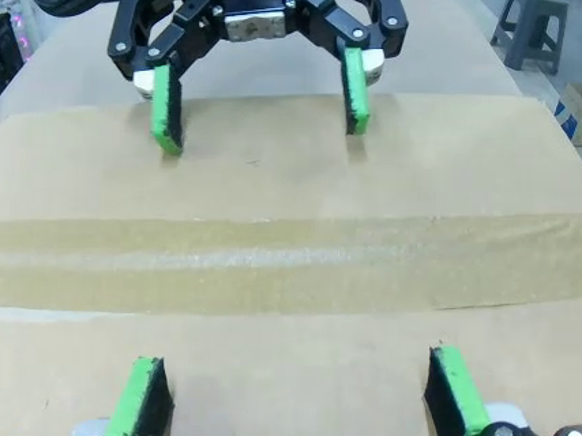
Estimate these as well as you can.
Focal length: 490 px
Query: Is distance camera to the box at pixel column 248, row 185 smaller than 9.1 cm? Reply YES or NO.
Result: NO.
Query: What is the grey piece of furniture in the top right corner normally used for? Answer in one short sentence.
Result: It is normally used for sitting on.
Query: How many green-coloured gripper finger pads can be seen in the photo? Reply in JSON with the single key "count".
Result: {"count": 4}
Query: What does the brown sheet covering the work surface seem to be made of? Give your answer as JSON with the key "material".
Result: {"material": "cardboard"}
